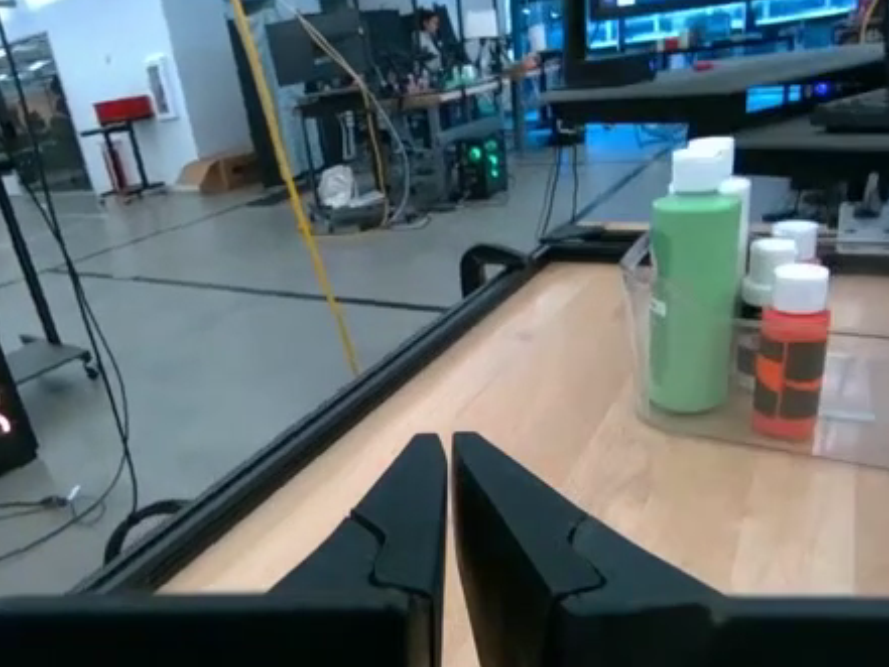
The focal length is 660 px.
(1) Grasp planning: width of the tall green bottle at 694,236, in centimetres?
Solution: 5.0 cm
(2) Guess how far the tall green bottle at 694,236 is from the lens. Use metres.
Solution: 0.384 m
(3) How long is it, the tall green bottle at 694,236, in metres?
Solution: 0.161 m
